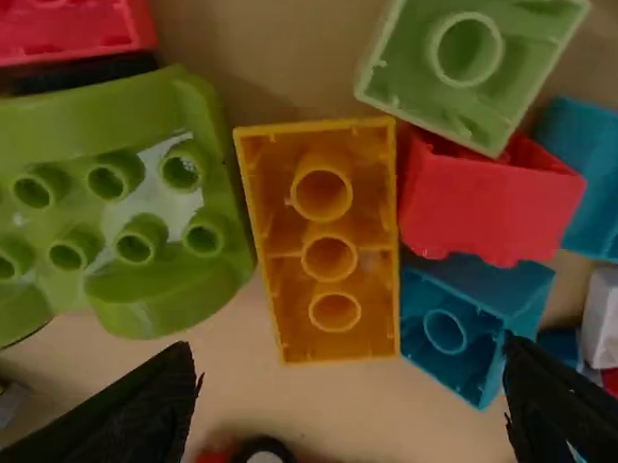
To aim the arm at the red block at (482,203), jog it 3 centimetres to the right and 4 centimetres up.
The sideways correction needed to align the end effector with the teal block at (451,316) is 3 centimetres to the right.
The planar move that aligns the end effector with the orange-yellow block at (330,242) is 0 centimetres to the left and 2 centimetres up.
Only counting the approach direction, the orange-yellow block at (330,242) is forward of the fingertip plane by 2 centimetres.
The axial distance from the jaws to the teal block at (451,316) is 2 centimetres.
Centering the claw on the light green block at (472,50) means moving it 2 centimetres to the right and 7 centimetres up.
